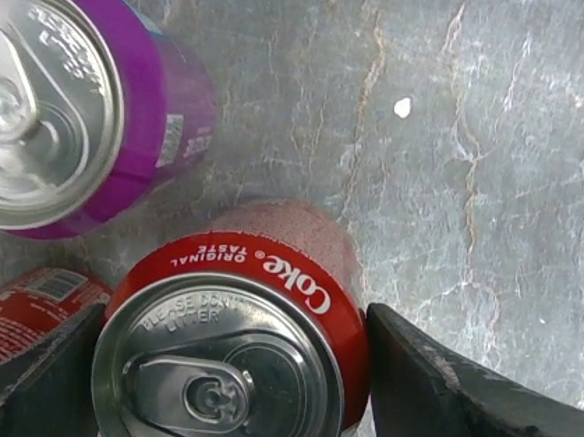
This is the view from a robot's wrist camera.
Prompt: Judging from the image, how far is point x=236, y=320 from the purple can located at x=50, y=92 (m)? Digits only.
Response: 0.062

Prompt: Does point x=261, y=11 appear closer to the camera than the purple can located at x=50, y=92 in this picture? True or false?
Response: False.

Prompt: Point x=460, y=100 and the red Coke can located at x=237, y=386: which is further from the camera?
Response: point x=460, y=100

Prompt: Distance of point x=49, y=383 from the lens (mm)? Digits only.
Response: 96

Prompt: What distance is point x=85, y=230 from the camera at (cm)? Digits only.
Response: 12.8

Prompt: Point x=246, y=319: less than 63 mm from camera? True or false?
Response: False.

